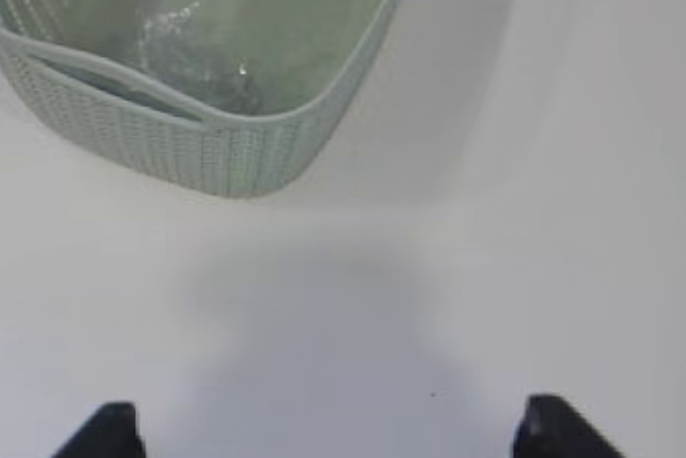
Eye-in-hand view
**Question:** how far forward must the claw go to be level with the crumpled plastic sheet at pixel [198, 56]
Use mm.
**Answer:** 357 millimeters.

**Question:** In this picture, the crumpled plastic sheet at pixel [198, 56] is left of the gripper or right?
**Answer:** Left.

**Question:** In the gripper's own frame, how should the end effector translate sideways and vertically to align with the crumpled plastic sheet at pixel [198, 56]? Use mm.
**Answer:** Left 52 millimeters / down 53 millimeters.

